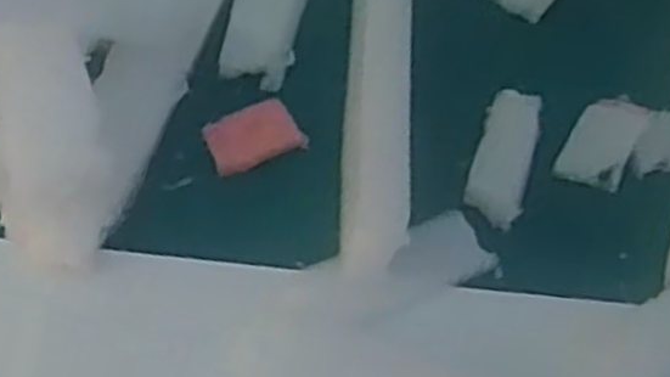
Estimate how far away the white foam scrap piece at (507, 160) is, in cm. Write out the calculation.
Endpoints: (520, 92), (489, 224)
True size ~ 6.1 cm
Apparent size = sqrt((520 - 489)**2 + (224 - 92)**2) = 136 px
Focal length ~ 950 px
Depth = focal length * true size / apparent size = 950 * 6.1 / 136 = 42.6 cm
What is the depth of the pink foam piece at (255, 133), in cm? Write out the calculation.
Endpoints: (210, 154), (295, 120)
True size ~ 4.2 cm
Apparent size = sqrt((295 - 210)**2 + (154 - 120)**2) = 92 px
Depth = focal length * true size / apparent size = 950 * 4.2 / 92 = 43.4 cm
